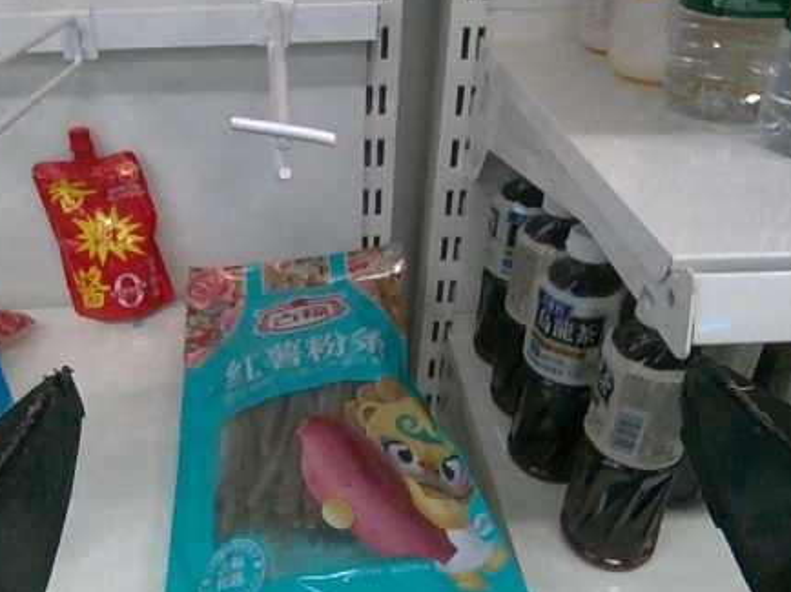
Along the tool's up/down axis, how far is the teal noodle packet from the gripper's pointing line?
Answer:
down: 27.9 cm
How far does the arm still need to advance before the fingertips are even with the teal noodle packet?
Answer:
23.8 cm
